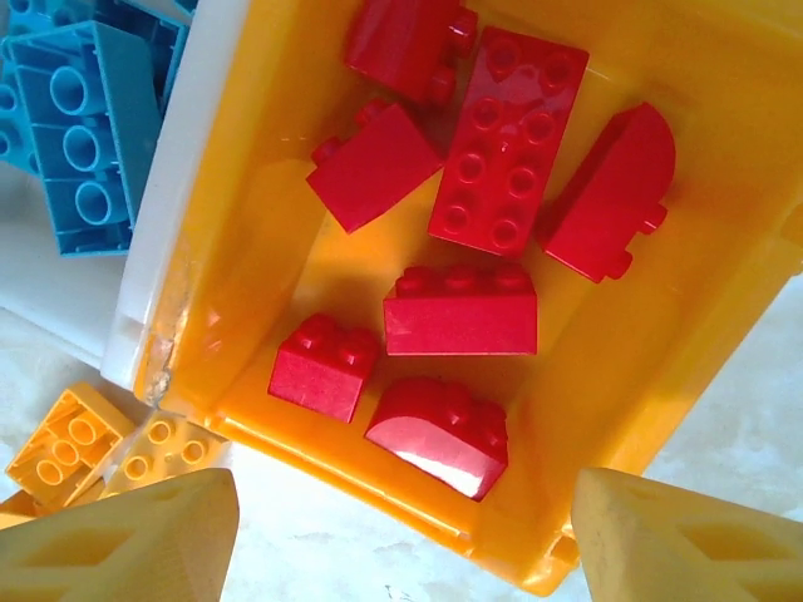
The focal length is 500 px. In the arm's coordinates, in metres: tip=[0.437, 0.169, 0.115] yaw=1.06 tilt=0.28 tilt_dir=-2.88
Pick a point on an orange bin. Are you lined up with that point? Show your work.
Orange bin: at (634, 345)
Going straight down, the gripper lands at: (444, 365)
Error right in the image ≈ 0.051 m
Error up in the image ≈ 0.015 m
Image right, in the arm's axes = (cos(yaw), sin(yaw)) = (cos(1.06), sin(1.06)) = (0.489, 0.872)
Image up, in the arm's axes = (-sin(yaw), cos(yaw)) = (-0.872, 0.489)
Move = error right * image right + error up * image up = 0.051 * (0.489, 0.872) + 0.015 * (-0.872, 0.489) = (0.012, 0.052) m
Target = tip + move = (0.437, 0.169) + (0.012, 0.052) = (0.449, 0.221) m
Length of the move = sqrt(0.012^2 + 0.052^2) = 0.053 m
Lined up (within 0.02 m)? 0.053 >= 0.02, so no
